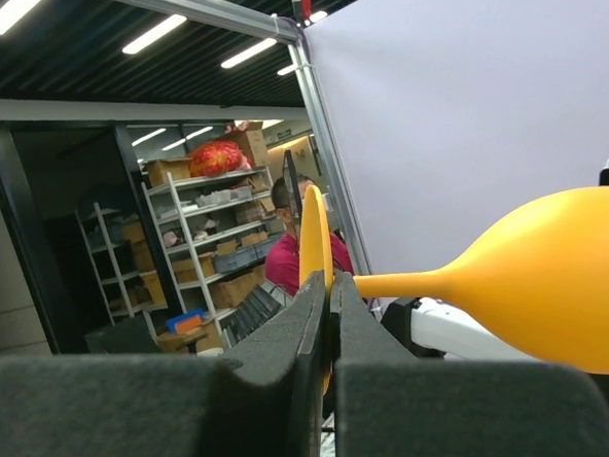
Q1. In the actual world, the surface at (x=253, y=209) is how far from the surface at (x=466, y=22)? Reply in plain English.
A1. The distance separating the surface at (x=253, y=209) and the surface at (x=466, y=22) is roughly 4.29 metres.

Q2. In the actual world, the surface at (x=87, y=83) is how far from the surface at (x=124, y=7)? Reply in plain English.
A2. The distance separating the surface at (x=87, y=83) and the surface at (x=124, y=7) is roughly 1.12 metres.

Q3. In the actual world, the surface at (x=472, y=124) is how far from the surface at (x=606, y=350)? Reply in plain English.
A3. The distance separating the surface at (x=472, y=124) and the surface at (x=606, y=350) is roughly 0.68 metres.

